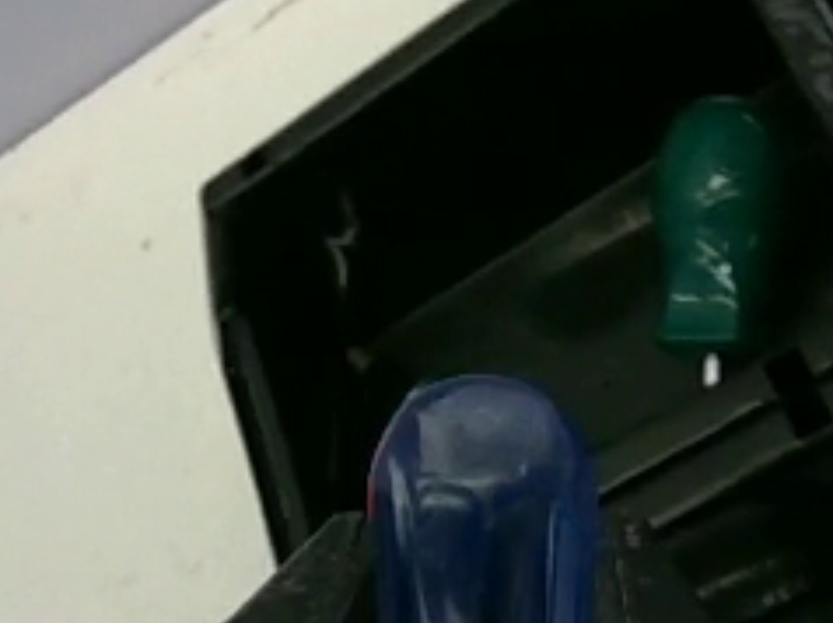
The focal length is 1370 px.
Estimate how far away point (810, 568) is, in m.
0.272
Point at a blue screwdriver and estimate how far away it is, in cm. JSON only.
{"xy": [484, 484], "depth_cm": 13.0}
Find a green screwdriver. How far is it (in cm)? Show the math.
Pixel: (719, 152)
Edge pixels: (659, 241), (775, 241)
Apparent size = 775 − 659 = 116 px
True size ≈ 2.5 cm
Depth = focal length × true size ÷ apparent size = 1370 × 2.5 ÷ 116 = 29.5 cm
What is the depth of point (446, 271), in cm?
35.7
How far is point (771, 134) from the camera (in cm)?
30.1
